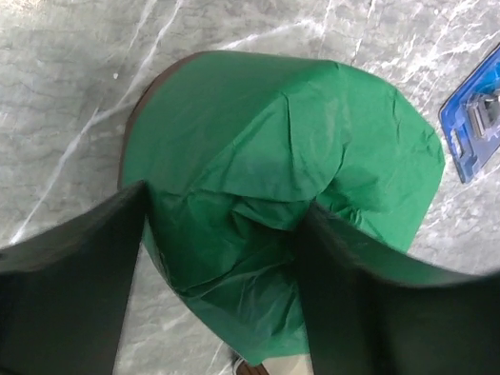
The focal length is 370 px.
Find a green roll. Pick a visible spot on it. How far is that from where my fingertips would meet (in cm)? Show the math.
Where the fingertips would meet: at (216, 193), depth ≈ 14.9 cm
Green roll: at (242, 137), depth ≈ 10.7 cm
Ahead = object depth − fingertip depth = 10.7 − 14.9 = -4.2 cm
Right of the fingertips ≈ 0.9 cm
Down from the fingertips ≈ -2.1 cm
Straight-line distance = √(ahead² + right² + down²) = √((-4.2)² + 0.9² + (-2.1)²) = 4.8 cm
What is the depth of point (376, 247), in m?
0.085
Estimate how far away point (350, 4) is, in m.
0.251
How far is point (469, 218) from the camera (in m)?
0.395
